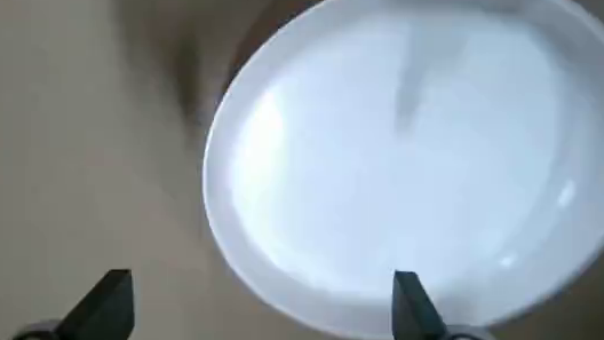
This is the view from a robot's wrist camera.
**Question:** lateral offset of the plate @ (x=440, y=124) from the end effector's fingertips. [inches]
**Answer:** 3.2 in right or so.

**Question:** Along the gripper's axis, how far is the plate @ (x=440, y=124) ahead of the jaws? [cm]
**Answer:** About 6.8 cm along the axis.

